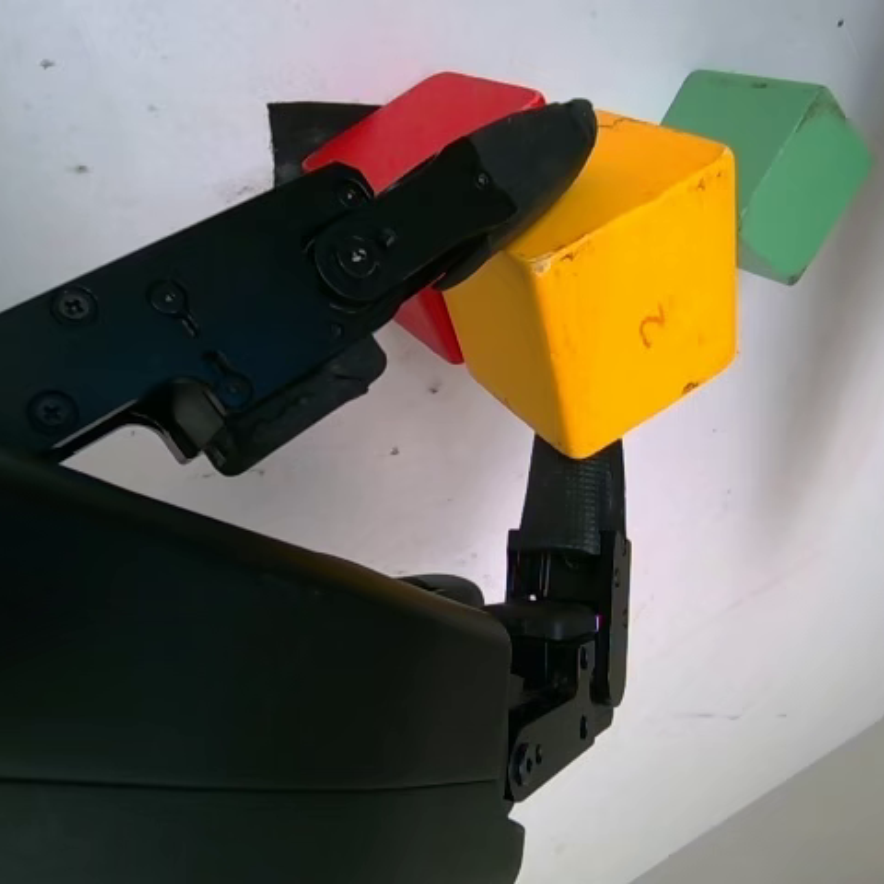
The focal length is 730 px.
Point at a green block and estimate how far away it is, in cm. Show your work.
Location: (803, 161)
Endpoints: (732, 74), (823, 243)
Apparent span = √((823 - 732)² + (243 - 74)²) = 192 px
True span ≈ 6.3 cm
Depth = focal length · true span / apparent span = 730 · 6.3 / 192 = 24.0 cm
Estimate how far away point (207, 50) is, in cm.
16.5
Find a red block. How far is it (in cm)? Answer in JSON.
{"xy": [442, 109], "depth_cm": 17.9}
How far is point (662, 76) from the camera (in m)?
0.24
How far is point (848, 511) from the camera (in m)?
0.50
